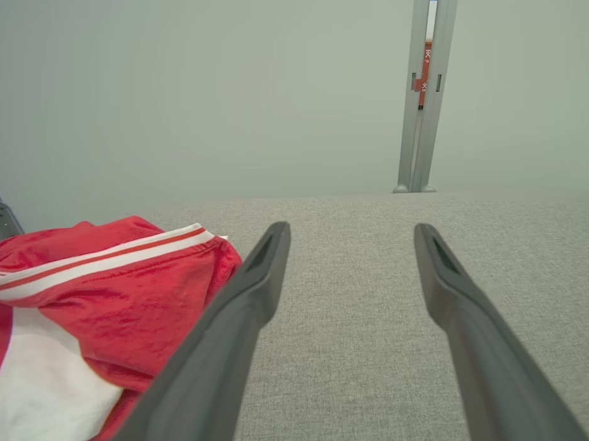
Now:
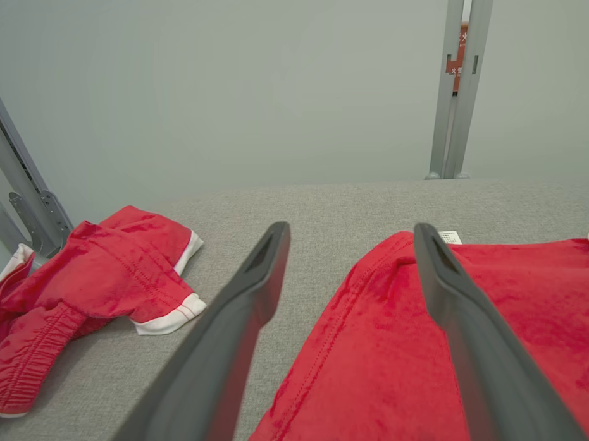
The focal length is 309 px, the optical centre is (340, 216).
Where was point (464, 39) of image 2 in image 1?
[428, 56]
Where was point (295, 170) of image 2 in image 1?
[265, 182]
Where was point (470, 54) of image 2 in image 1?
[434, 71]
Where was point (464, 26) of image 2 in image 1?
[428, 43]
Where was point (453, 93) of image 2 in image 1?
[419, 107]
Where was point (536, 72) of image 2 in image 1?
[495, 91]
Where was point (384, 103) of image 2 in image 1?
[352, 117]
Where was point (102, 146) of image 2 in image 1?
[61, 156]
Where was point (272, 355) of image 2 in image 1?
hidden
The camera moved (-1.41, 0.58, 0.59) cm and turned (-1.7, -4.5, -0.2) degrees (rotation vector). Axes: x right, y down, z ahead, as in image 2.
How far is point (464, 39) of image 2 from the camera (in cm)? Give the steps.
Match in image 1: (428, 56)
Lens distortion: small
Corrected for the turn = (428, 56) rotated by (1.7, 4.5, 0.2) degrees = (457, 40)
Shift in x = 457 - 464 = -7 px, too small to triangulate
Depth by eye ≈ 59.7 cm
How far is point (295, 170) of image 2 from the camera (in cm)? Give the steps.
Match in image 1: (265, 182)
Lens distortion: small
Corrected for the turn = (265, 182) rotated by (1.7, 4.5, 0.2) degrees = (290, 173)
Shift in x = 290 - 295 = -5 px, too small to triangulate
Depth by eye ≈ 74.7 cm
